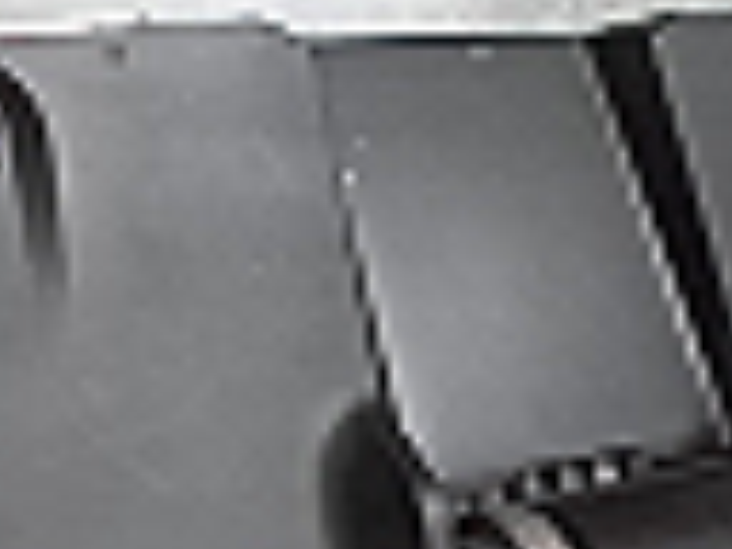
Which is farther out, point [291, 62] or point [394, 531]?
Answer: Between point [291, 62] and point [394, 531], the greater distance from the camera belongs to point [291, 62].
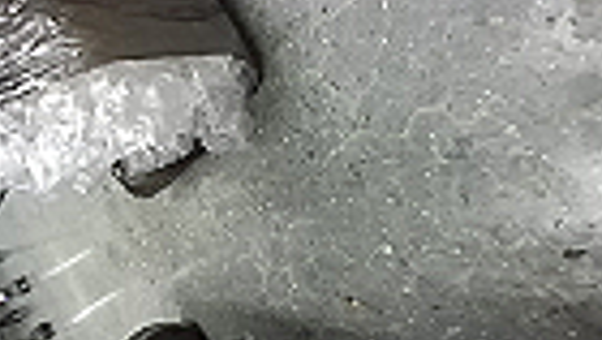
Which is farther out, point [492, 290] or point [187, 251]?
Answer: Between point [492, 290] and point [187, 251], the greater distance from the camera belongs to point [187, 251].
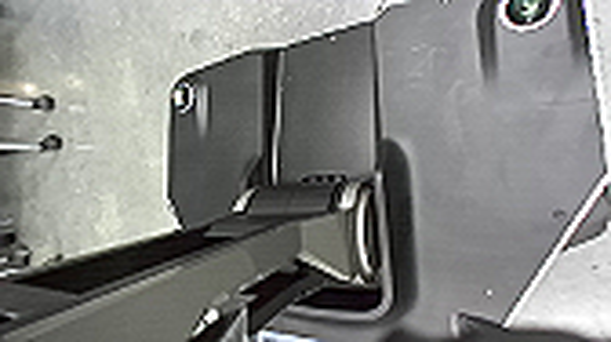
Which is farther out, point [365, 27] or point [481, 252]?
Answer: Between point [365, 27] and point [481, 252], the greater distance from the camera belongs to point [365, 27].
